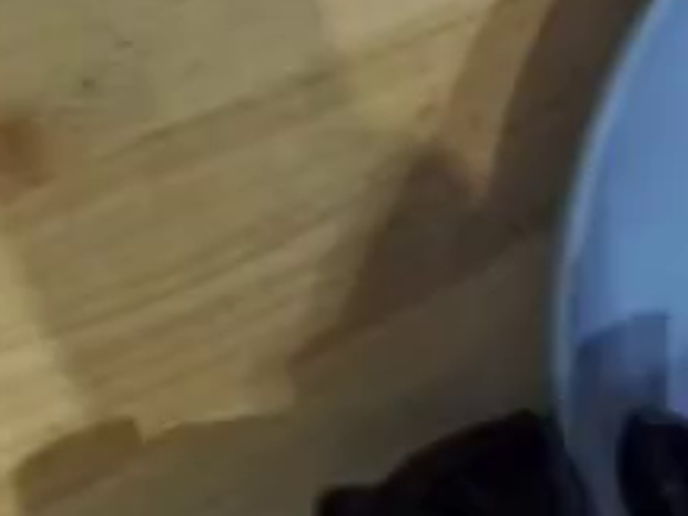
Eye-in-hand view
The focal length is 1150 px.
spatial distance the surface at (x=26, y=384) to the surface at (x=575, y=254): 98mm
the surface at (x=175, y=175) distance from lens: 179mm
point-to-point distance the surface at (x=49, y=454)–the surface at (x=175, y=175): 47mm
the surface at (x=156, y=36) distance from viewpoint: 174mm
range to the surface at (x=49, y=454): 176mm
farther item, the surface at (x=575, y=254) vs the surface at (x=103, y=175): the surface at (x=575, y=254)
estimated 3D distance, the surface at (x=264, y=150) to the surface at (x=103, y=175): 27mm
